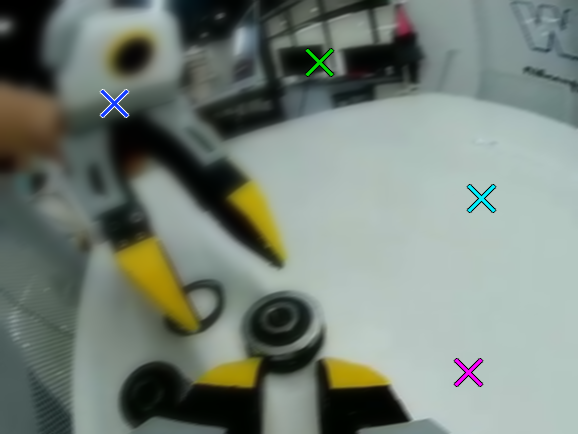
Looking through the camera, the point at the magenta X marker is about 9 cm away.
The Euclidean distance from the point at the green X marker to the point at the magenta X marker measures 261 cm.
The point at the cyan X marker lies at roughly 22 cm from the camera.
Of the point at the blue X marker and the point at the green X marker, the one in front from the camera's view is the point at the blue X marker.
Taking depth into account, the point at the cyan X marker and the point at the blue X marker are 30 cm apart.
